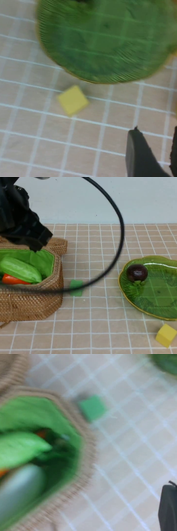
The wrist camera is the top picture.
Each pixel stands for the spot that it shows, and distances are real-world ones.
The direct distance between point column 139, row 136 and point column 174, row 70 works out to 31.2 cm.
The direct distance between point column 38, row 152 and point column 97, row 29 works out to 22.9 cm.
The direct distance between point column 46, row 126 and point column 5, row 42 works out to 16.4 cm.
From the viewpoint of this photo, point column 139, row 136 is 9.9 cm away.
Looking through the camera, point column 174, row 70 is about 38.2 cm away.
